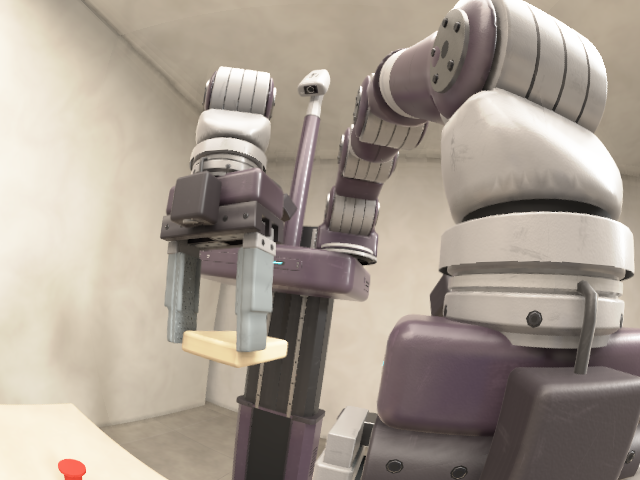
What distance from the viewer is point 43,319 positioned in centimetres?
123.6

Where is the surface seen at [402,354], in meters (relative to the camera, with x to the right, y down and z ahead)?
(0.020, 0.028, 0.068)

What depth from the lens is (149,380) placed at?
2048mm

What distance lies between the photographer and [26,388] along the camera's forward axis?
1.031 m

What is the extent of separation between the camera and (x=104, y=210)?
1.697 m

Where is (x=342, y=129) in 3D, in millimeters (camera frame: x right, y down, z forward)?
(205, -1007, 2612)

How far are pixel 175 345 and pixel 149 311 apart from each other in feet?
1.517

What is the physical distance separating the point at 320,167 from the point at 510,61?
10.488 feet

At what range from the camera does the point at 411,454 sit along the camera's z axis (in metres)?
0.061

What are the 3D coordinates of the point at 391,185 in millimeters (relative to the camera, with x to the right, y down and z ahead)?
(702, -535, 2867)

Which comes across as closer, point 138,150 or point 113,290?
point 113,290

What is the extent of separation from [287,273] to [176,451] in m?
2.014

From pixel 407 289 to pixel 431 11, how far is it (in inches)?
84.73

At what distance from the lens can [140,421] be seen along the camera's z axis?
1.861 meters

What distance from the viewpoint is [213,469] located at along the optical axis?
59.02 inches

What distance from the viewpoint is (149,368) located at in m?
2.064

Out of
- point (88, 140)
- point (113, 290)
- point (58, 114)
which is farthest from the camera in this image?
point (113, 290)

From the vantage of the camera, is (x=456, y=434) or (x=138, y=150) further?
(x=138, y=150)

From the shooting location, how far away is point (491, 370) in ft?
0.197

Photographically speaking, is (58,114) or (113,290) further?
(113,290)

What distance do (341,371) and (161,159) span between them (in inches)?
94.24

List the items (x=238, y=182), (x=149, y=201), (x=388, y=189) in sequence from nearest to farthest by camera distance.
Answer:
(x=238, y=182), (x=149, y=201), (x=388, y=189)

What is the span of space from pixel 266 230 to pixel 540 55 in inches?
7.91
